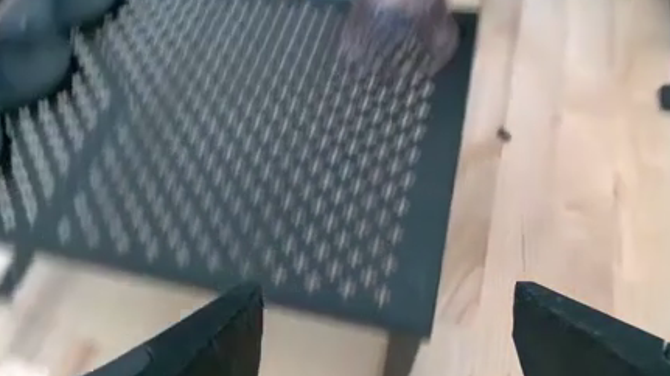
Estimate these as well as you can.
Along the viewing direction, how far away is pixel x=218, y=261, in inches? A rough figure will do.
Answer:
Pixel x=218, y=261 sits about 9 inches away.
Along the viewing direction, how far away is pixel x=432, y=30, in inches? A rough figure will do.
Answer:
Pixel x=432, y=30 sits about 11 inches away.
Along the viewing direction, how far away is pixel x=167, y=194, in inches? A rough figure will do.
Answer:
Pixel x=167, y=194 sits about 10 inches away.
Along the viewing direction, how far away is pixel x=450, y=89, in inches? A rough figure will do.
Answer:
Pixel x=450, y=89 sits about 11 inches away.
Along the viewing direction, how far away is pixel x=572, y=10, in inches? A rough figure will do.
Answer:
Pixel x=572, y=10 sits about 21 inches away.
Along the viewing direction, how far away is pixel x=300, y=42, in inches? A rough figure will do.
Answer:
Pixel x=300, y=42 sits about 12 inches away.
